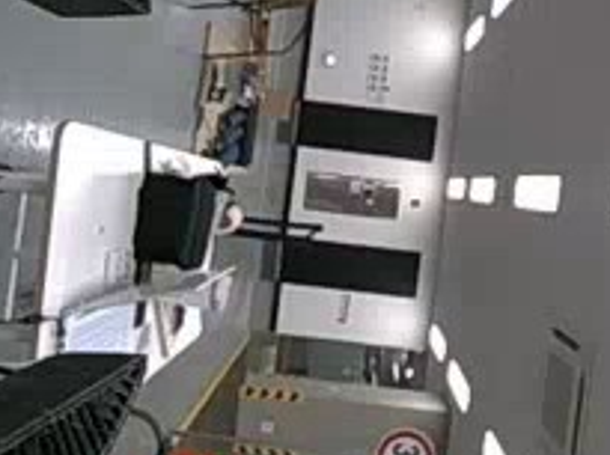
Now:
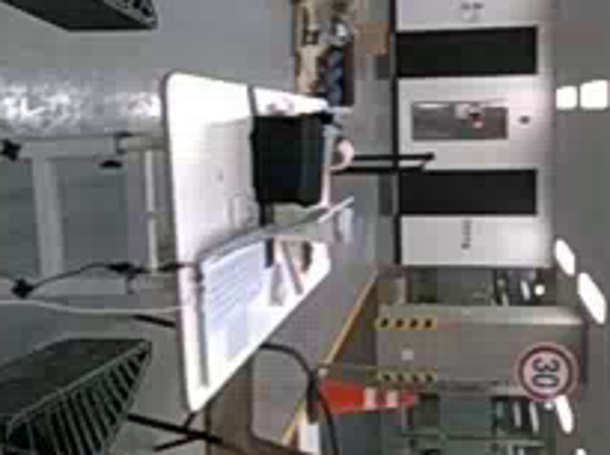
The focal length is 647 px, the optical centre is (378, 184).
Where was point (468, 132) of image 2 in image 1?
[360, 208]
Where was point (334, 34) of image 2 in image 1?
[241, 94]
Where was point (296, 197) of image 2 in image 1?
[176, 258]
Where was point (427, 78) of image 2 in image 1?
[326, 150]
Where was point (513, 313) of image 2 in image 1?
[381, 394]
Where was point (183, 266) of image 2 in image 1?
[46, 319]
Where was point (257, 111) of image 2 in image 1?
[150, 168]
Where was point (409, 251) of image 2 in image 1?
[284, 319]
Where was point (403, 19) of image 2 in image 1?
[311, 89]
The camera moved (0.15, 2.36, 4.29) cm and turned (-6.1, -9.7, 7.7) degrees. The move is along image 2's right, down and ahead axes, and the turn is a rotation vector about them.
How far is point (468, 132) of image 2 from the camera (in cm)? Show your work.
Same point in image 1: (360, 208)
Lens distortion: small
With the camera's turn undone = (360, 208) rotated by (6.1, 9.7, -7.7) degrees = (469, 134)
Parallax in y = 134 − 132 = 2 px, too small to triangulate
Estimated depth ≈ 1001.8 cm
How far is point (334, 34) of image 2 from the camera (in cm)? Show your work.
Same point in image 1: (241, 94)
Lens distortion: small
With the camera's turn undone = (241, 94) rotated by (6.1, 9.7, -7.7) degrees = (335, 37)
Parallax in y = 37 − 34 = 3 px, too small to triangulate
Estimated depth ≈ 548.0 cm
